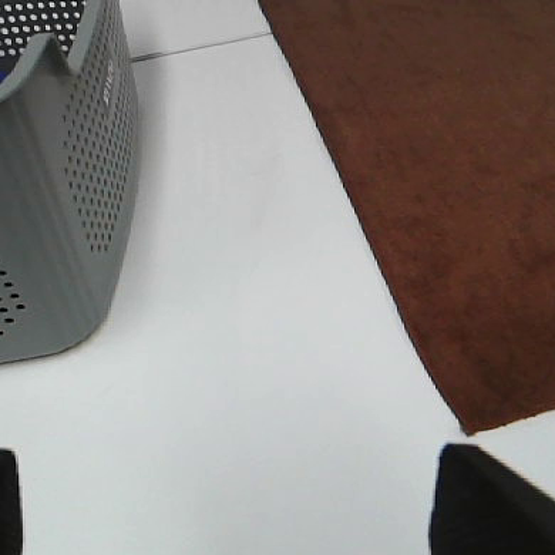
The fingertips will meet the basket seen at (10, 185) after a gripper-frame move of 10.4 cm left, 0.5 cm up and 25.4 cm forward.
